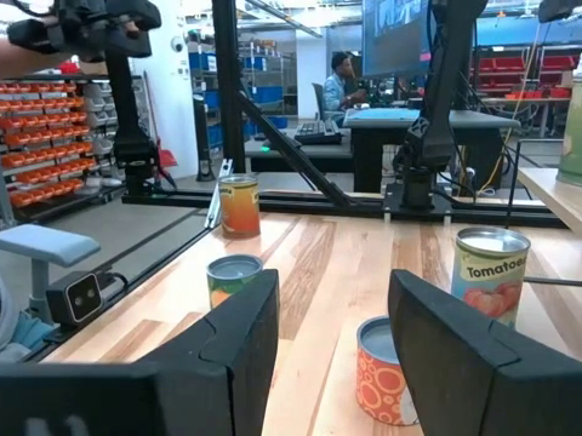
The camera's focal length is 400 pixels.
Prompt: To center the gripper on the blue-labelled can @ (491, 248), go left or right?
Response: Easy: right.

Prompt: What's the forward offset of the blue-labelled can @ (491, 248) from the fingertips along the tool axis? Answer in centimetres.
Response: Around 24.0 cm to go.

